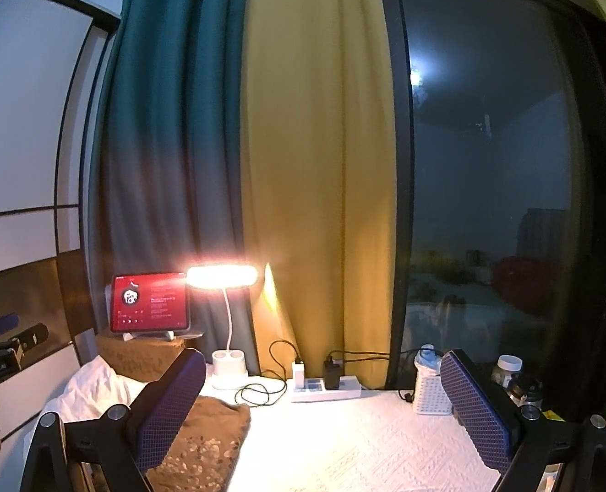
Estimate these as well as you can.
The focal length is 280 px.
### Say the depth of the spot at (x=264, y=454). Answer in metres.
0.453 m

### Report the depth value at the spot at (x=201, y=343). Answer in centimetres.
75.2 cm

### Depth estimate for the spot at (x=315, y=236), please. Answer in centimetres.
60.7 cm

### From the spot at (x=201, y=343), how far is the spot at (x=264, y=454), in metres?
0.393 m

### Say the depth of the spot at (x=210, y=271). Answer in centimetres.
61.6 cm

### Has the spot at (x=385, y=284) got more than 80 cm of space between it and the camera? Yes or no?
No

